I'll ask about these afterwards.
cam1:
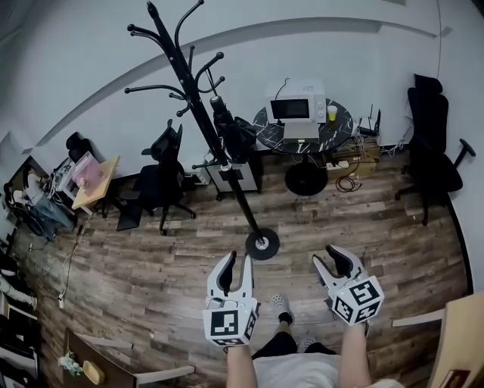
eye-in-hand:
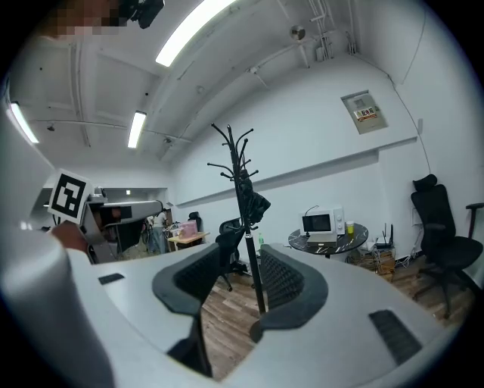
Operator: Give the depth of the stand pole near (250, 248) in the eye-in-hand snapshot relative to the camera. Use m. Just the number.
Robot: 0.67
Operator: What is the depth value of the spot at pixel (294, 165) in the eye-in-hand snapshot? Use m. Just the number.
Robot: 1.37
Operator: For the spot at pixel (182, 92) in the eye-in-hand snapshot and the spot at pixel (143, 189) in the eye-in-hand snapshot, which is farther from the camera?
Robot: spot at pixel (143, 189) in the eye-in-hand snapshot
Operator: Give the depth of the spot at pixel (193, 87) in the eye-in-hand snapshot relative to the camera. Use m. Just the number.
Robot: 1.54
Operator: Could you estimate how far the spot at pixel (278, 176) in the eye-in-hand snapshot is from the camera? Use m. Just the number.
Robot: 1.61
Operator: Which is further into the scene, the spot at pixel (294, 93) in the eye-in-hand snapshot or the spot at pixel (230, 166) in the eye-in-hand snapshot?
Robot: spot at pixel (230, 166) in the eye-in-hand snapshot
